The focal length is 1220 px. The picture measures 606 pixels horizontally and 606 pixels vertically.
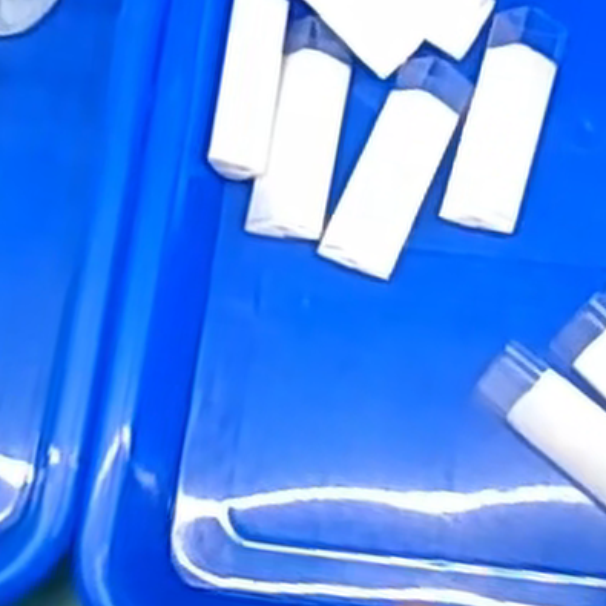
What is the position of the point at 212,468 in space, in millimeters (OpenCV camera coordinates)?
(-25, 46, 349)

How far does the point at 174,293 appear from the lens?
34.8cm

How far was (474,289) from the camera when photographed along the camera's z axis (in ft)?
1.161

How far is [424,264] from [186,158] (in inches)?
2.93

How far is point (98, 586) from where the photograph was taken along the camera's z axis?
0.320m

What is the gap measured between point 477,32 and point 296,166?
0.226 feet

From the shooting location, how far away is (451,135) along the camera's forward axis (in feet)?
1.181

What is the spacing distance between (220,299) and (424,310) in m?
0.059

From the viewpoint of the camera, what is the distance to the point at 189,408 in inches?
13.91

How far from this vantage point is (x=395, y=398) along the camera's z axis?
35.0 cm

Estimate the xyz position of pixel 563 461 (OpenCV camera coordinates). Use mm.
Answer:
(72, 44, 333)

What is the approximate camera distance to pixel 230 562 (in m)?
0.343

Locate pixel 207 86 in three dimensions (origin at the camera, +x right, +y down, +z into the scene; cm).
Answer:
(-2.7, -6.2, 35.3)

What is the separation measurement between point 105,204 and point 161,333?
39 mm

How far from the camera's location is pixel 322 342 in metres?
0.355

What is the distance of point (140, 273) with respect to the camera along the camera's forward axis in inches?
13.39

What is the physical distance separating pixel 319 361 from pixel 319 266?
2.8cm

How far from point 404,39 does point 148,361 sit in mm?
121
